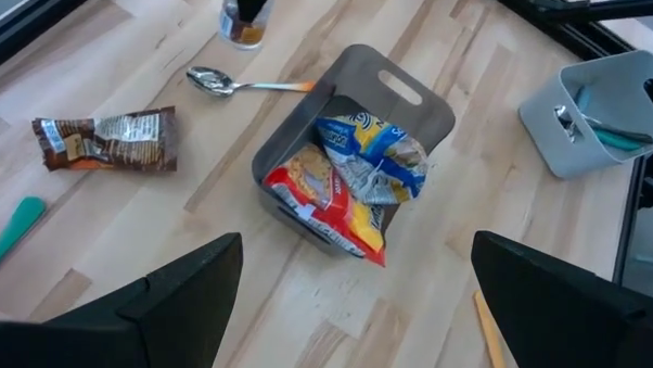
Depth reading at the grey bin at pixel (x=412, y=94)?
Roughly 0.386 meters

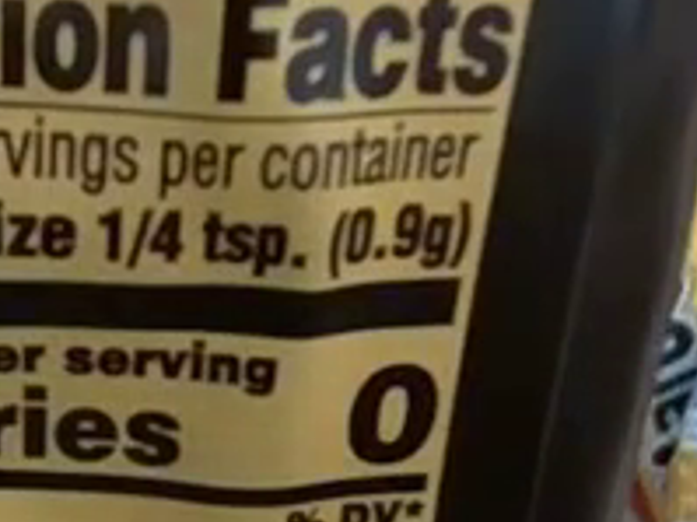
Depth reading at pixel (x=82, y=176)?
Roughly 0.054 meters

